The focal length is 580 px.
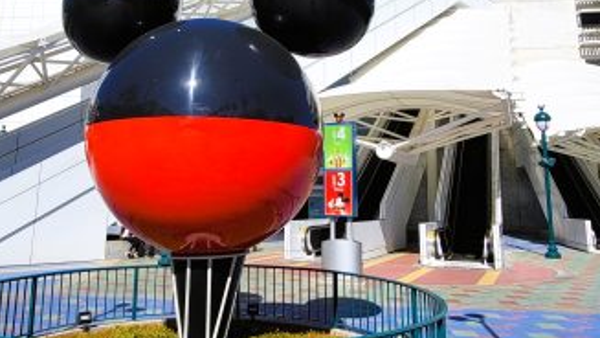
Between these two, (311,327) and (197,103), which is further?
(311,327)

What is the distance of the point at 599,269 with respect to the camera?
19178 mm

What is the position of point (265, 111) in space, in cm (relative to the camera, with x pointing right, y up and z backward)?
(-32, 52, -502)

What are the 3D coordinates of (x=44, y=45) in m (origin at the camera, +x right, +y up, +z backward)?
(-8.44, 4.09, -18.26)

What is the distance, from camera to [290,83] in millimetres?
5332

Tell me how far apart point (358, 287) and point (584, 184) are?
74.7 ft

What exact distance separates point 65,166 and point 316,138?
15.3m

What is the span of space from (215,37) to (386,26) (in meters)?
26.2

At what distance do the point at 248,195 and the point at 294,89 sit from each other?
108 centimetres

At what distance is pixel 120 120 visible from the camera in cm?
496

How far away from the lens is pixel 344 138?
46.8ft

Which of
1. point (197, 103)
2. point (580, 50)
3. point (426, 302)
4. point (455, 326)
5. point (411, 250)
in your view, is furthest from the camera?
point (580, 50)

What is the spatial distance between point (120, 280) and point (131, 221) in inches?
417

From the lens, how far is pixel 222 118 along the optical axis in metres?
4.83

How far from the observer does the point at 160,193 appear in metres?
4.97

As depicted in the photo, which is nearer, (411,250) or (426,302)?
(426,302)

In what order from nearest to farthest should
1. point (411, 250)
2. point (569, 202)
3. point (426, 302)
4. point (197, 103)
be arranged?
point (197, 103) < point (426, 302) < point (411, 250) < point (569, 202)

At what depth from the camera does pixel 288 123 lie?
518 centimetres

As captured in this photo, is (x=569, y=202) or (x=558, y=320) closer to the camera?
(x=558, y=320)

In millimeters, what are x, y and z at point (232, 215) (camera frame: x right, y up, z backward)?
(-612, -396, -5144)

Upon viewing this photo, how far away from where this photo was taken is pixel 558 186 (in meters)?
31.9

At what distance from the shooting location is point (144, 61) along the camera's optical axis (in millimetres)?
5086

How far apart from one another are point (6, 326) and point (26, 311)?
135 centimetres
